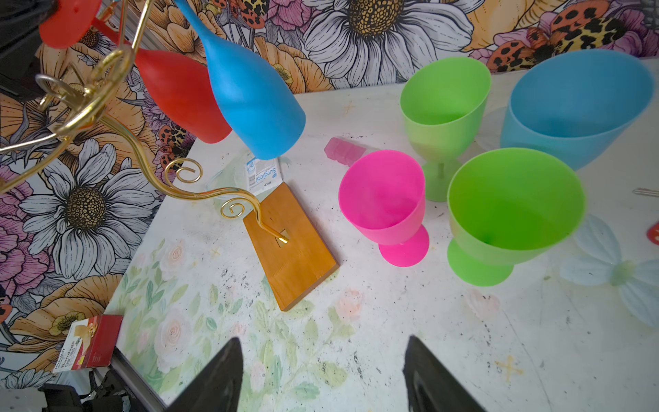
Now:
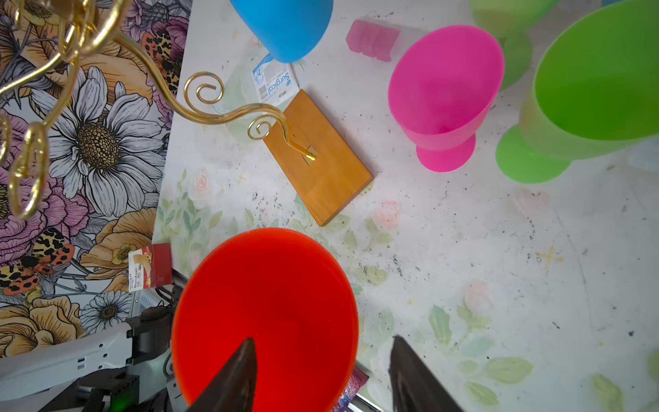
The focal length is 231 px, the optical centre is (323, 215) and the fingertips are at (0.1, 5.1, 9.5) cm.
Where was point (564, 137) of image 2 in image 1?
[479, 242]
